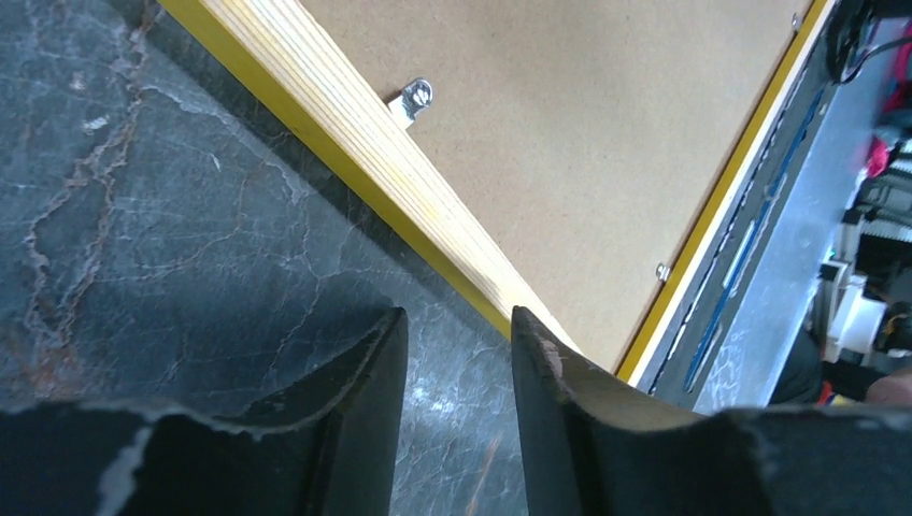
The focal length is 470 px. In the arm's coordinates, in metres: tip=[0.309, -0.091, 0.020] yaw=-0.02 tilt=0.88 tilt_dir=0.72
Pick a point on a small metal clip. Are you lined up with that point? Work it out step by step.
Small metal clip: at (413, 101)
Spot straight below the gripper: (428, 303)
Offset right in the image ~ -0.012 m
Offset up in the image ~ 0.066 m
Image right, in the arm's axes = (cos(yaw), sin(yaw)) = (cos(-0.02), sin(-0.02)) = (1.000, -0.020)
Image up, in the arm's axes = (-sin(yaw), cos(yaw)) = (0.020, 1.000)
Move = offset right * image right + offset up * image up = -0.012 * (1.000, -0.020) + 0.066 * (0.020, 1.000) = (-0.011, 0.066) m
New position = tip + move = (0.309, -0.091) + (-0.011, 0.066) = (0.298, -0.025) m
Length of the move = sqrt((-0.011)**2 + 0.066**2) = 0.067 m
Lined up (within 0.02 m)? 0.067 >= 0.02, so no
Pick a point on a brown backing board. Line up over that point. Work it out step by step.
Brown backing board: at (584, 118)
Spot straight below the gripper: (428, 303)
Offset right in the image ~ 0.071 m
Offset up in the image ~ 0.058 m
Image right, in the arm's axes = (cos(yaw), sin(yaw)) = (cos(-0.02), sin(-0.02)) = (1.000, -0.020)
Image up, in the arm's axes = (-sin(yaw), cos(yaw)) = (0.020, 1.000)
Move = offset right * image right + offset up * image up = 0.071 * (1.000, -0.020) + 0.058 * (0.020, 1.000) = (0.072, 0.057) m
New position = tip + move = (0.309, -0.091) + (0.072, 0.057) = (0.381, -0.034) m
Length of the move = sqrt(0.072**2 + 0.057**2) = 0.092 m
Lined up before moving (within 0.02 m)? 0.092 >= 0.02, so no
